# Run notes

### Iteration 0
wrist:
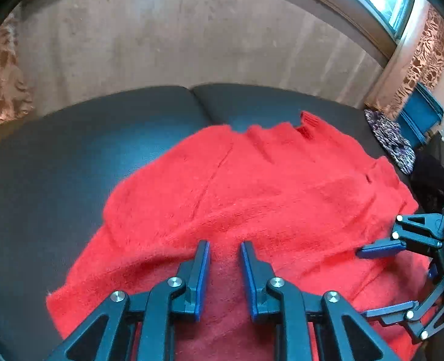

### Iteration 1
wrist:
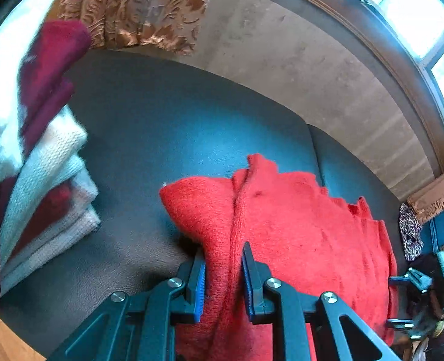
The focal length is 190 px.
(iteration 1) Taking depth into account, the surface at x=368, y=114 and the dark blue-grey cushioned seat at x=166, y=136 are 0.717 metres apart.
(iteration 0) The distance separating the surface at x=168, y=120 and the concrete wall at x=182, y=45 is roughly 0.347 metres.
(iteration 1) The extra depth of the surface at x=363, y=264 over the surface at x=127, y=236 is 0.062 metres.
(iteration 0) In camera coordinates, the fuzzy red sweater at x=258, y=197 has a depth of 0.164 metres.
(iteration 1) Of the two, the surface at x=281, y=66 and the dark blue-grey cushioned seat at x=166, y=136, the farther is the surface at x=281, y=66.
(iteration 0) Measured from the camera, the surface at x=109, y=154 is 0.185 metres away.
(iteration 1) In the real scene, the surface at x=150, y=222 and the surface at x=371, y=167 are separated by 0.951 metres, point to point.
